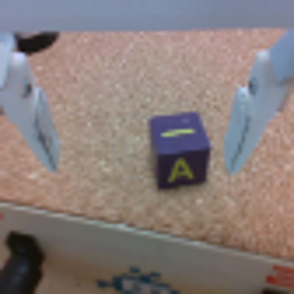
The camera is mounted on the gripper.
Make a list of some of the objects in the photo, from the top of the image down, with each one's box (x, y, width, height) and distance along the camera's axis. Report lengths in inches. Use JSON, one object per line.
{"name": "black round object", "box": [14, 32, 46, 24], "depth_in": 14.0}
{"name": "purple letter cube", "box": [150, 112, 60, 77], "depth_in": 9.0}
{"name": "black plastic part", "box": [0, 231, 46, 63], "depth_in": 11.1}

